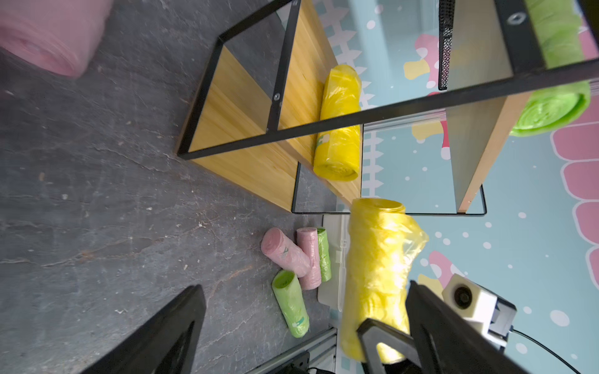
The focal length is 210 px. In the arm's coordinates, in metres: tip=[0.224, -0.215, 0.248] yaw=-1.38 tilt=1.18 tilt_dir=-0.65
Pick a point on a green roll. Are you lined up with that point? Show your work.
Green roll: at (285, 283)
Spot straight below the gripper: (95, 259)
Offset right in the picture ≈ 0.297 m
Offset up in the picture ≈ -0.081 m
Picture right, in the arm's axes = (cos(yaw), sin(yaw)) = (cos(-1.38), sin(-1.38)) = (0.190, -0.982)
Picture up, in the arm's axes = (-sin(yaw), cos(yaw)) = (0.982, 0.190)
Move = offset right * picture right + offset up * picture up = 0.297 * (0.190, -0.982) + (-0.081) * (0.982, 0.190) = (-0.023, -0.307) m
Target = tip + move = (0.224, -0.215) + (-0.023, -0.307) = (0.201, -0.522) m
Length of the move = sqrt((-0.023)^2 + (-0.307)^2) = 0.308 m
Lined up (within 0.02 m)? 0.308 >= 0.02, so no
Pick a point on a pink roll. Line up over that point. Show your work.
Pink roll: at (277, 246)
Spot straight below the gripper: (95, 259)
Offset right in the picture ≈ 0.246 m
Offset up in the picture ≈ -0.006 m (as if seen from straight overhead; perspective puts the point's pixel above the landing spot)
Picture right, in the arm's axes = (cos(yaw), sin(yaw)) = (cos(-1.38), sin(-1.38)) = (0.190, -0.982)
Picture up, in the arm's axes = (-sin(yaw), cos(yaw)) = (0.982, 0.190)
Move = offset right * picture right + offset up * picture up = 0.246 * (0.190, -0.982) + (-0.006) * (0.982, 0.190) = (0.041, -0.243) m
Target = tip + move = (0.224, -0.215) + (0.041, -0.243) = (0.265, -0.458) m
Length of the move = sqrt(0.041^2 + (-0.243)^2) = 0.246 m
Lined up to begin with (within 0.02 m)? 0.246 >= 0.02, so no
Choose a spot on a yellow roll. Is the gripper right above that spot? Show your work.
Yellow roll: at (387, 238)
Spot straight below the gripper: (95, 259)
Offset right in the picture ≈ 0.095 m
Offset up in the picture ≈ 0.021 m
Picture right, in the arm's axes = (cos(yaw), sin(yaw)) = (cos(-1.38), sin(-1.38)) = (0.190, -0.982)
Picture up, in the arm's axes = (-sin(yaw), cos(yaw)) = (0.982, 0.190)
Move = offset right * picture right + offset up * picture up = 0.095 * (0.190, -0.982) + 0.021 * (0.982, 0.190) = (0.039, -0.089) m
Target = tip + move = (0.224, -0.215) + (0.039, -0.089) = (0.263, -0.304) m
Length of the move = sqrt(0.039^2 + (-0.089)^2) = 0.097 m
Lined up (within 0.02 m)? 0.097 >= 0.02, so no
